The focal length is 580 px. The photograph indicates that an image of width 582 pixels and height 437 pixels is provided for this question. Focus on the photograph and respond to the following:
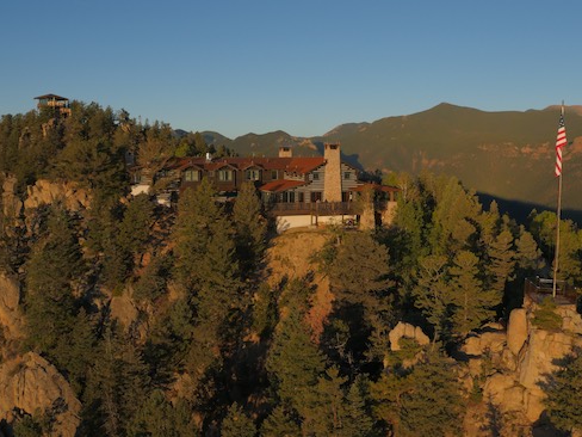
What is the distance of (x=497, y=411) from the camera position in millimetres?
36152

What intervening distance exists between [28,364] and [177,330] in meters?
14.1

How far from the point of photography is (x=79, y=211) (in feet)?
215

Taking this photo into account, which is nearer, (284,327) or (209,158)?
(284,327)

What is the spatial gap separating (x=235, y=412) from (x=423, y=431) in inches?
478

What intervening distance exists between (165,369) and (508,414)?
28798mm

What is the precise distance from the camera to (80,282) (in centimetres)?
5786

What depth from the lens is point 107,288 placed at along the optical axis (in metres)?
58.2

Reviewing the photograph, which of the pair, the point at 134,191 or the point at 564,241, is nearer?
the point at 564,241

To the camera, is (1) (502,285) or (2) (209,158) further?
(2) (209,158)

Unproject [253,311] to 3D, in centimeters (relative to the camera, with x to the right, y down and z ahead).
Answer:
(-350, 866, 5422)

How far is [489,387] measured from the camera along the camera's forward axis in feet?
122

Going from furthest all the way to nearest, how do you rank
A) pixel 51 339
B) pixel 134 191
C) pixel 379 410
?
pixel 134 191, pixel 51 339, pixel 379 410

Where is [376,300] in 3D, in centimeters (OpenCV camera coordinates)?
(726, 695, 4887)

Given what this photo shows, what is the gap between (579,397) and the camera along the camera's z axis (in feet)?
104

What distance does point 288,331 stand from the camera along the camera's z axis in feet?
141

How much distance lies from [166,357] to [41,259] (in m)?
16.4

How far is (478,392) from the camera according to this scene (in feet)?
123

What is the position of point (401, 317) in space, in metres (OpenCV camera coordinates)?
(9.27, 8.26, 48.17)

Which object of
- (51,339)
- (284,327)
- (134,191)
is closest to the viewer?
(284,327)

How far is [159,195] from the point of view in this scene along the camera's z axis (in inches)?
2698

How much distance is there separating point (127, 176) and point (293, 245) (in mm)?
23278

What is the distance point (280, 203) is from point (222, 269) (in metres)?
14.1
